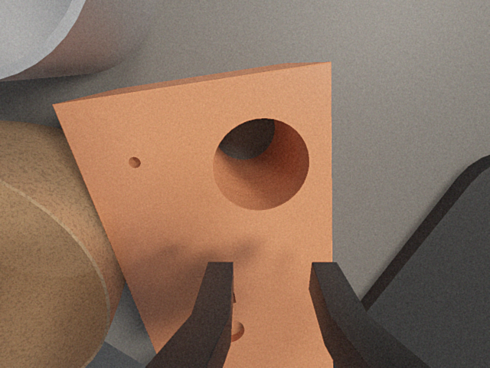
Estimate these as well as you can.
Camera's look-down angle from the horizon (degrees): 66
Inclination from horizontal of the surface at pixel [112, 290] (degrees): 90
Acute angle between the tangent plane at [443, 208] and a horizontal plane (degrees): 89
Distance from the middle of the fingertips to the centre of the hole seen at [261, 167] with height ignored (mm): 33
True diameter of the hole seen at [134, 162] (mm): 5
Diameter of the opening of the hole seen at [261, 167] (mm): 43
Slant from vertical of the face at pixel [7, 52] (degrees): 1
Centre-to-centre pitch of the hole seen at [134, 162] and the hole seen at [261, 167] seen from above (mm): 53
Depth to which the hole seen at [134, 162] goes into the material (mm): 6
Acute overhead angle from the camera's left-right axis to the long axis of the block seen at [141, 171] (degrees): 82
